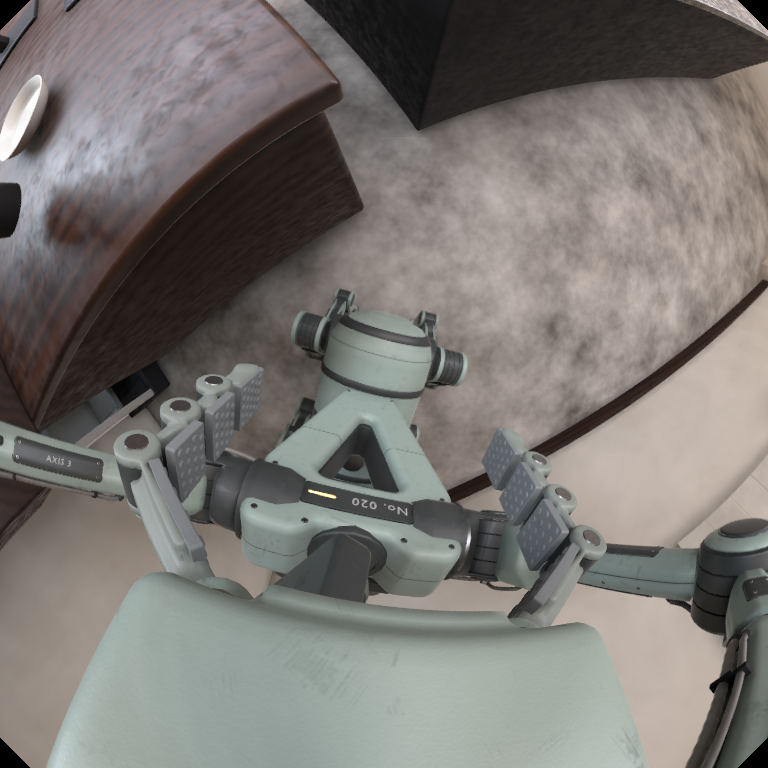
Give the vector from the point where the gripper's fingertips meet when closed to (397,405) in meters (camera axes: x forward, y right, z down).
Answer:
(0.579, 0.033, 0.033)

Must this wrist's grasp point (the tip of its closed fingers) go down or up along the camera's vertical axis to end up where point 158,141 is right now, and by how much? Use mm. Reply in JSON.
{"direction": "up", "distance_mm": 322}

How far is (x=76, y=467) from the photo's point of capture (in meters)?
0.205

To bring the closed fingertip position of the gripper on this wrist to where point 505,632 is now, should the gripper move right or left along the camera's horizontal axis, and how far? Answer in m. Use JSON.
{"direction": "right", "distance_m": 0.022}

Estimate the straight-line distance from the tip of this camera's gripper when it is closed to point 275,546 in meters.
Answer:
0.275

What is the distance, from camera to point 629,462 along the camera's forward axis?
1077 mm

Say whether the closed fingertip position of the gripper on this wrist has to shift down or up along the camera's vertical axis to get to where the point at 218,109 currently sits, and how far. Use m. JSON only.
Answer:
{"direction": "up", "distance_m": 0.338}

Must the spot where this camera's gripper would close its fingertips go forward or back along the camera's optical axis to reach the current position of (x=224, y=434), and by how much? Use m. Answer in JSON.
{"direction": "back", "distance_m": 0.042}

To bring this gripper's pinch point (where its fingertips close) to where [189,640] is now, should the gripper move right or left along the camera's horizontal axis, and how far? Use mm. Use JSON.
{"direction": "left", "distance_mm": 22}

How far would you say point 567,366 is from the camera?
133.9cm

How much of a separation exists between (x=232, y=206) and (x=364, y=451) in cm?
52.4

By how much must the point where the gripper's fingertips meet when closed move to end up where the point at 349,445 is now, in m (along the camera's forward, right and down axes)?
(0.418, -0.061, 0.096)

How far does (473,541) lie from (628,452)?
1250mm

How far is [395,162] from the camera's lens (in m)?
1.031

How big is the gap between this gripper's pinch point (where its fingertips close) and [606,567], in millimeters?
283

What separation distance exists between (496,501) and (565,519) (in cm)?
147.7

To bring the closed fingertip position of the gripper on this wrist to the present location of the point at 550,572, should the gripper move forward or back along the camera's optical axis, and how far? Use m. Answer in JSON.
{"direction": "back", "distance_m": 0.079}

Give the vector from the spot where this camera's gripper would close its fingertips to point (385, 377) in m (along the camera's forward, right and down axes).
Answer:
(0.541, 0.006, -0.031)

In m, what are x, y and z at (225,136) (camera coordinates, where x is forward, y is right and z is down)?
(0.247, -0.180, -0.281)

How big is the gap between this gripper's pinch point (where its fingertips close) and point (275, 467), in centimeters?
28.4
